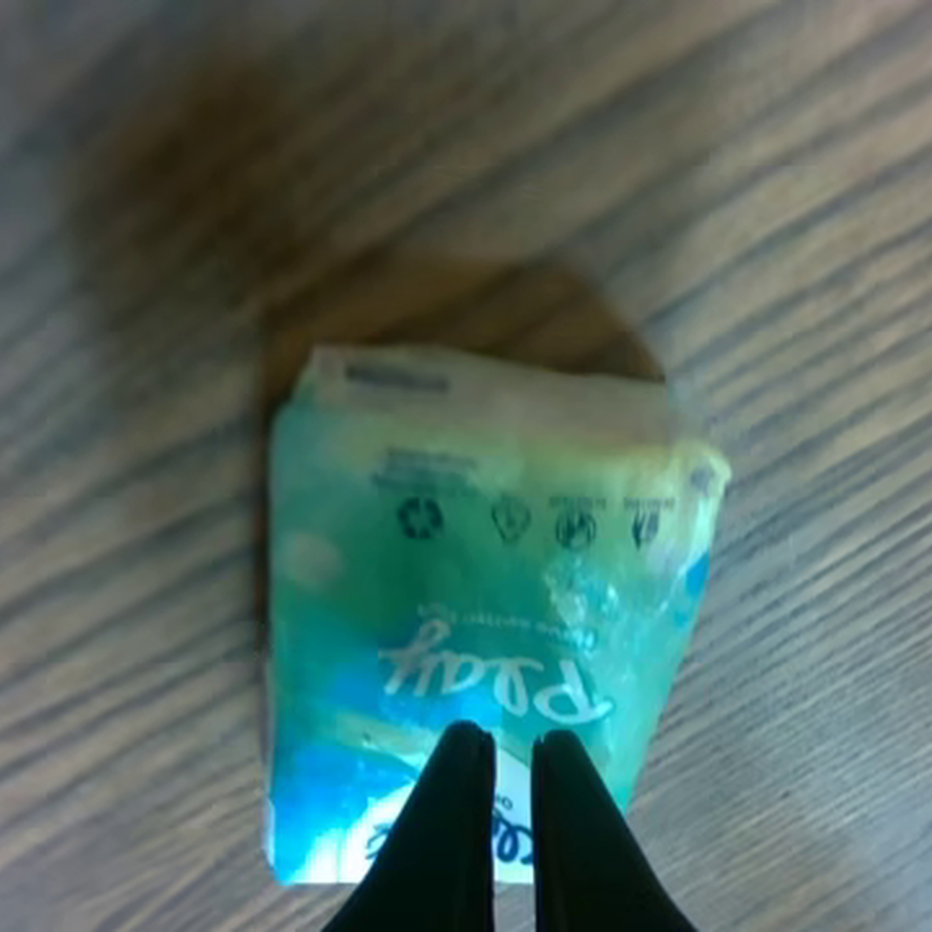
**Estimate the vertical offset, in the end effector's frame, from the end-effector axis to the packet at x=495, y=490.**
Go 2.8cm up.

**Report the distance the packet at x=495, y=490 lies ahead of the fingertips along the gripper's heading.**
1.5cm more.

